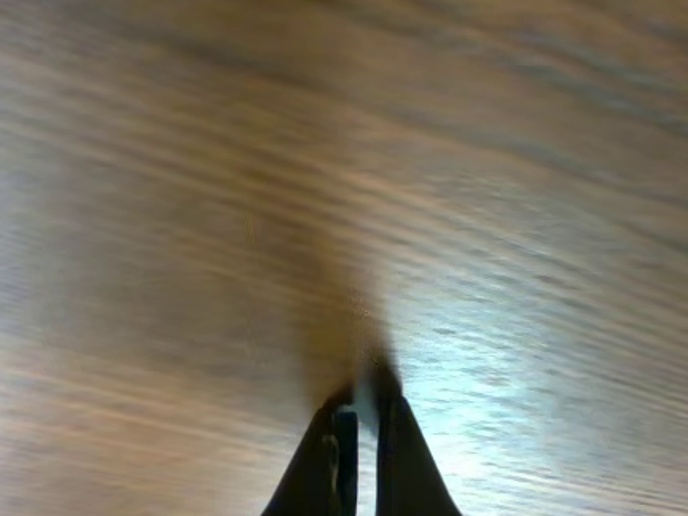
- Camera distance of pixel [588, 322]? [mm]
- About 92 mm.
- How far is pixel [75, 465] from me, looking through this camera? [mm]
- About 96 mm.
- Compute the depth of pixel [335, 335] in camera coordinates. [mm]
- About 87 mm.
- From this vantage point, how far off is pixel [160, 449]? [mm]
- About 97 mm.
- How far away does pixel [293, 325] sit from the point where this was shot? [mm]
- About 86 mm.
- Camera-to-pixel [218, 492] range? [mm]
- About 103 mm.
